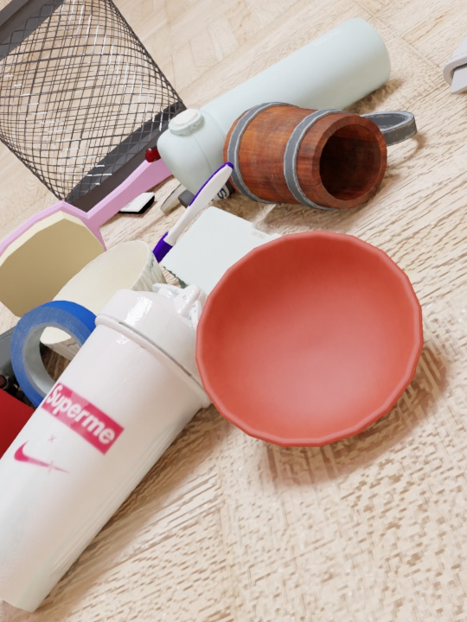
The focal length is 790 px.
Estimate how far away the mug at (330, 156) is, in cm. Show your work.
Edge pixels: (234, 122), (412, 135)
Real size across the line of sight ≈ 13.9 cm
Size in the image = √((412 - 234)² + (135 - 122)²) = 178 px
Distance from the camera = focal length · real size / size in the image = 790 · 13.9 / 178 = 61.7 cm
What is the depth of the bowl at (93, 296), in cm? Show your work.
Edge pixels: (41, 342), (151, 250)
Real size across the line of sight ≈ 11.7 cm
Size in the image = √((151 - 41)² + (342 - 250)²) = 143 px
Distance from the camera = focal length · real size / size in the image = 790 · 11.7 / 143 = 64.6 cm
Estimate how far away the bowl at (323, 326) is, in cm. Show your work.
Edge pixels: (195, 341), (423, 341)
Real size across the line of sight ≈ 12.5 cm
Size in the image = 423 - 195 = 228 px
Distance from the camera = focal length · real size / size in the image = 790 · 12.5 / 228 = 43.3 cm
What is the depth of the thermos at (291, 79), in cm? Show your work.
Edge pixels: (165, 165), (384, 42)
Real size across the line of sight ≈ 21.8 cm
Size in the image = √((384 - 165)² + (165 - 42)²) = 251 px
Distance from the camera = focal length · real size / size in the image = 790 · 21.8 / 251 = 68.6 cm
